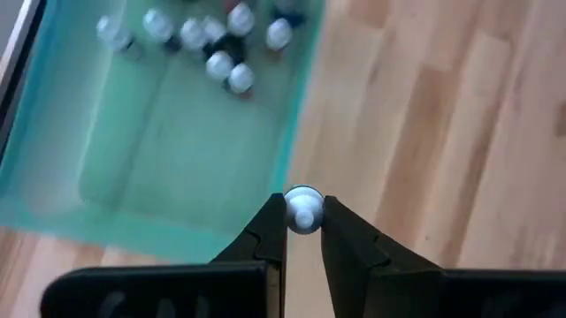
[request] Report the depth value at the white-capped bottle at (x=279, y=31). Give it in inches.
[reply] About 8.7 in.
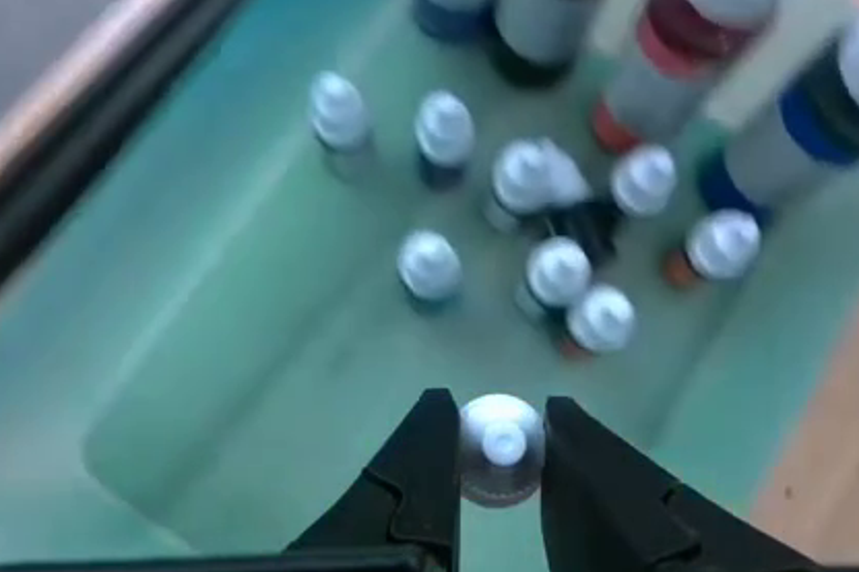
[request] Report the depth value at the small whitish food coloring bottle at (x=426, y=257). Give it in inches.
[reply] About 7.8 in.
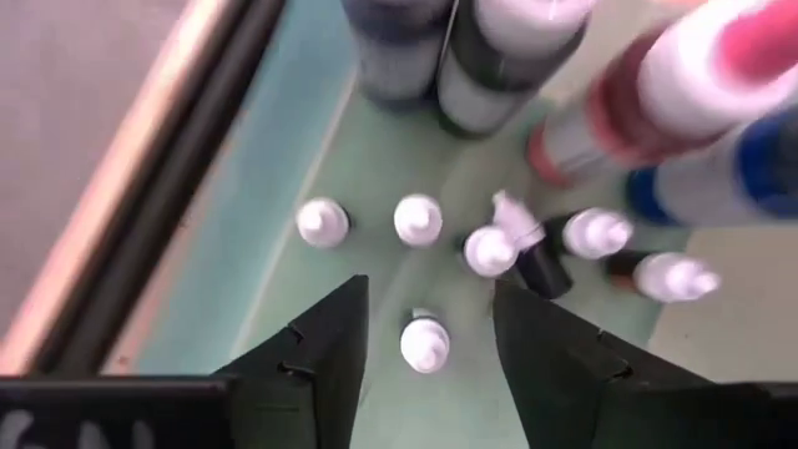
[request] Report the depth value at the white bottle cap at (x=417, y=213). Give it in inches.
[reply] About 5.4 in.
